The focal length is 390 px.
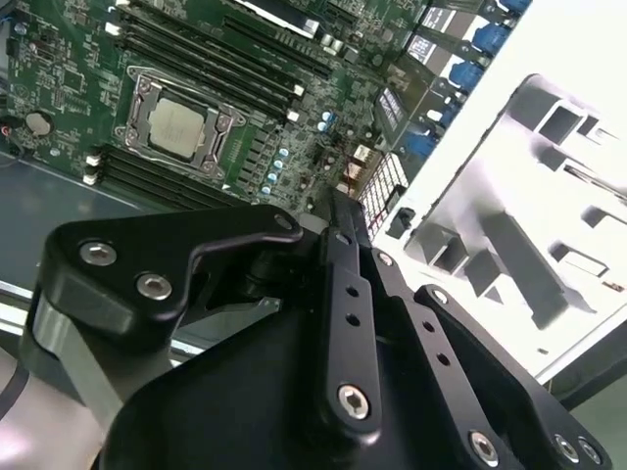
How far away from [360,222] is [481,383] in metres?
0.070

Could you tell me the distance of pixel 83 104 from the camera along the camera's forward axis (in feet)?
1.086

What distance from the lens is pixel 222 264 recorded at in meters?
0.098

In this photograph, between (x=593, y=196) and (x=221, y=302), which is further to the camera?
(x=593, y=196)

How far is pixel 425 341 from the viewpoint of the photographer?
0.288 feet

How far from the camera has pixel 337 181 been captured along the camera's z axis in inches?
13.33

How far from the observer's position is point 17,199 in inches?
14.48

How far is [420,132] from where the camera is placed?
8.59 inches

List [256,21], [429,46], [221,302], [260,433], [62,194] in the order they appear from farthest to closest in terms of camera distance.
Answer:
[62,194] → [256,21] → [429,46] → [221,302] → [260,433]

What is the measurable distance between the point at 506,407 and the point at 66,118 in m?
0.387

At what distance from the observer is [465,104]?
6.84 inches

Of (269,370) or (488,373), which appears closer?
(269,370)

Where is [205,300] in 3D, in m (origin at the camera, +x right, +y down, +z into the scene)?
(-0.027, 0.017, 0.099)

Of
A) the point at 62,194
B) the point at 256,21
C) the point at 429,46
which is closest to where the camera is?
the point at 429,46

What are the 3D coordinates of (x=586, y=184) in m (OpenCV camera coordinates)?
(0.262, -0.045, 0.366)

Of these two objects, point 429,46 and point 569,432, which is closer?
point 569,432

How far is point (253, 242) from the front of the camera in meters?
0.102

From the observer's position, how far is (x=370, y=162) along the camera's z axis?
329mm

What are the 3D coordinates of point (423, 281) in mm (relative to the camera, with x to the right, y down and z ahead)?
(128, 57, 444)

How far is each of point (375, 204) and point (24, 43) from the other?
0.306 metres

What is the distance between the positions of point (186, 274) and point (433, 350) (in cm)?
5.6

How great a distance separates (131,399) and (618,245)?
48.6 centimetres

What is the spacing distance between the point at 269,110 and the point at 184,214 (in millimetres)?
249
